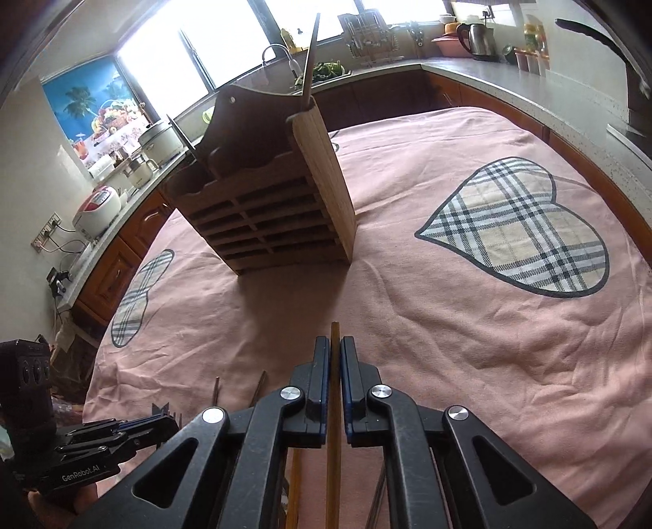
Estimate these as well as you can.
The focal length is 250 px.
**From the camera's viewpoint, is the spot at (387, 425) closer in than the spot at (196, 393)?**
Yep.

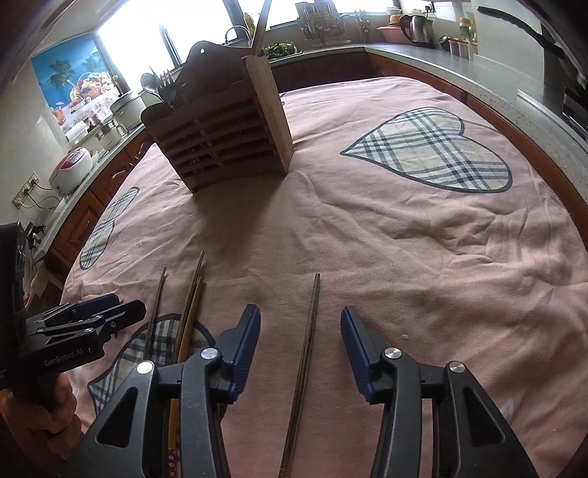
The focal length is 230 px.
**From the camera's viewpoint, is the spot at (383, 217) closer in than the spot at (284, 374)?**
Nope.

